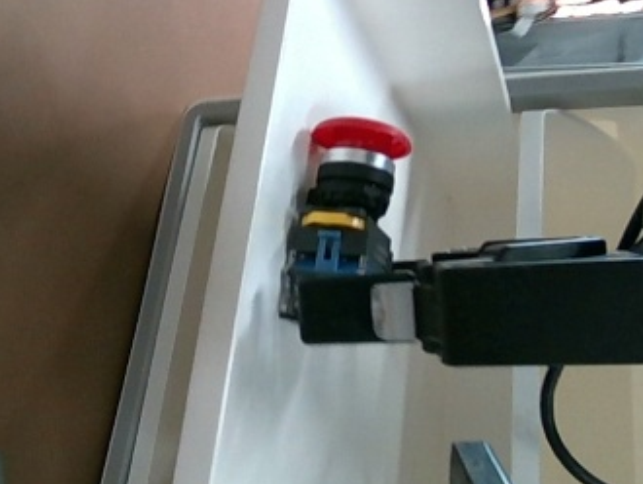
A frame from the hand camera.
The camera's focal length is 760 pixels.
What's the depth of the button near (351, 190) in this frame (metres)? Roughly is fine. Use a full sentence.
The button near (351, 190) lies at roughly 0.27 m from the camera.
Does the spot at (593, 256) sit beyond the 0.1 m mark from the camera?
yes
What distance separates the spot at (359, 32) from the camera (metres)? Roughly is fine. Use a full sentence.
From the viewpoint of this photo, the spot at (359, 32) is 0.35 m away.
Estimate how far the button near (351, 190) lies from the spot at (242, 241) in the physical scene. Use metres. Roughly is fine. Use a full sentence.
The segment joining the spot at (242, 241) and the button near (351, 190) has a length of 0.06 m.
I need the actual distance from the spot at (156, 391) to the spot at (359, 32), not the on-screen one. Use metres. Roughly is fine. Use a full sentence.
Between the spot at (156, 391) and the spot at (359, 32), the distance is 0.23 m.
